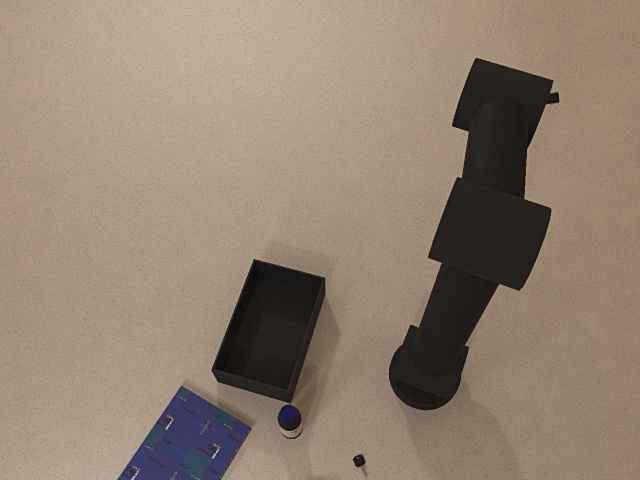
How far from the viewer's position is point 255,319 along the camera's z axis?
4.532 ft

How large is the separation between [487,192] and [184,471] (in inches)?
32.05

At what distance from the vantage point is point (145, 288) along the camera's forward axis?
1422 mm

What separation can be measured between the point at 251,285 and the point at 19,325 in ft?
1.67

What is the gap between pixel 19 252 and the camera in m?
1.47

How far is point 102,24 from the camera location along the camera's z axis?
5.947 feet

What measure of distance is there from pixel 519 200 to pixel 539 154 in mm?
883

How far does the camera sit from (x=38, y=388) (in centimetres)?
131.7

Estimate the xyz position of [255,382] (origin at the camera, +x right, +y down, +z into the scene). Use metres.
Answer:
(-0.124, 0.274, 1.234)

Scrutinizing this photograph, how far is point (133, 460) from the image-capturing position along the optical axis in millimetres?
1233

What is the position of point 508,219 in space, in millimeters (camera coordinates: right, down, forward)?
(220, -24, 749)

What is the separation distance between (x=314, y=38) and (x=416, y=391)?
1.02 metres

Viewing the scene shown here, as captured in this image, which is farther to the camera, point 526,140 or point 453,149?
point 453,149

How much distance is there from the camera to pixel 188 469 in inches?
48.21

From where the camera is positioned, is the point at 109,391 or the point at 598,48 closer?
the point at 109,391

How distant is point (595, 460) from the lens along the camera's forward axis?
1.24 m

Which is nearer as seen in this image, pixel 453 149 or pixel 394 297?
pixel 394 297
